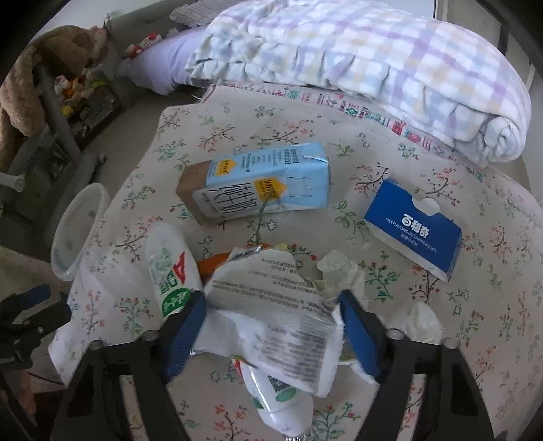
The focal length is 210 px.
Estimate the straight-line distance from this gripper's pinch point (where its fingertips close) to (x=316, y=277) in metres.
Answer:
0.048

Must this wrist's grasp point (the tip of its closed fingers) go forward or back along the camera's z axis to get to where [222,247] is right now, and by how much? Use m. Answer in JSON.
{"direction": "forward", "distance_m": 0.053}

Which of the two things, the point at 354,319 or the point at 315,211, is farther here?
the point at 315,211

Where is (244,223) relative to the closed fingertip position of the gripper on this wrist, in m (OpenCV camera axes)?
(-0.027, -0.051, 0.060)

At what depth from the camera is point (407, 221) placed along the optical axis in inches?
5.83

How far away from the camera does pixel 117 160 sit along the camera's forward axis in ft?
2.560

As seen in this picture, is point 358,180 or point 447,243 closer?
point 447,243

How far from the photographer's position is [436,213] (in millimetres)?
143

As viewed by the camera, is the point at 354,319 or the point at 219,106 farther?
the point at 219,106

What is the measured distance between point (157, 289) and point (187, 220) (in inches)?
3.00

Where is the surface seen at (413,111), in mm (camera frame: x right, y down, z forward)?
(170, -154, 175)

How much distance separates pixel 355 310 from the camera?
0.297 ft

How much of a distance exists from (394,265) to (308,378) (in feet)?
0.391

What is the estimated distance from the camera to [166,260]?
0.155 meters

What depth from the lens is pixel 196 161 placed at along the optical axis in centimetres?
23.0

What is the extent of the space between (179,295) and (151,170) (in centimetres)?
19.1

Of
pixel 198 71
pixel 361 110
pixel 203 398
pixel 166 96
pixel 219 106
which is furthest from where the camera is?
pixel 166 96

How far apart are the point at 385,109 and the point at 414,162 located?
82 millimetres

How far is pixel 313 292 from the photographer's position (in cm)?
11.0

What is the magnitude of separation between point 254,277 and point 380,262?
11.1 cm

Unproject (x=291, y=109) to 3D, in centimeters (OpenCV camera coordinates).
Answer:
(2.6, -18.0, 24.9)

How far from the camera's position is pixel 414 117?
7.31 inches

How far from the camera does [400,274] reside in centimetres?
15.4

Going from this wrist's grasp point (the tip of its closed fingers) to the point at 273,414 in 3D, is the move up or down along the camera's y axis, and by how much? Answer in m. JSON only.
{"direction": "down", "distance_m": 0.071}

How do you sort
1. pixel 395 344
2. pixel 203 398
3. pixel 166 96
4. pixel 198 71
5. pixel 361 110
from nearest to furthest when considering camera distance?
pixel 395 344 → pixel 203 398 → pixel 361 110 → pixel 198 71 → pixel 166 96

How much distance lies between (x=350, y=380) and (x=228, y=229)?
0.546ft

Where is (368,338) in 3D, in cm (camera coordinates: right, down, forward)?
(3.9, 4.1, 7.3)
